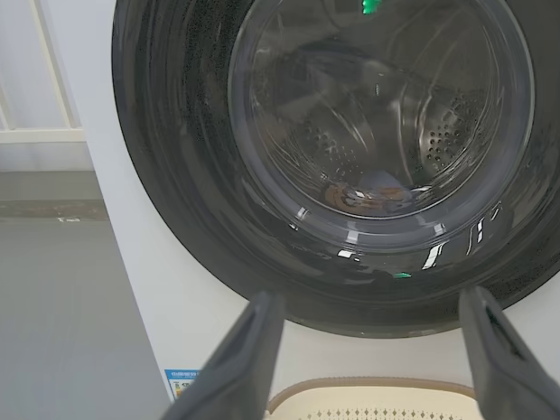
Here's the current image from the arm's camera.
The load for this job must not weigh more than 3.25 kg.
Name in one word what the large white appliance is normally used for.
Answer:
Washing
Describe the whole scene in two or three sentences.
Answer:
A white front-loading washing machine with a round, dark-rimmed door fills most of the view. Two dark gripper fingers reach in from the bottom, with part of a cream, perforated container between them. A grey floor and a white surface with cream strips are visible on the left.
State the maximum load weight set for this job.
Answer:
3.25 kg
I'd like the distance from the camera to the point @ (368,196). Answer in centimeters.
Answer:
45.3
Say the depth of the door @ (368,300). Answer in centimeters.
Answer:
44.9
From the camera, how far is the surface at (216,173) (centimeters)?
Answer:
44.3
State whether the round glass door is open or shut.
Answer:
The round glass door is shut.
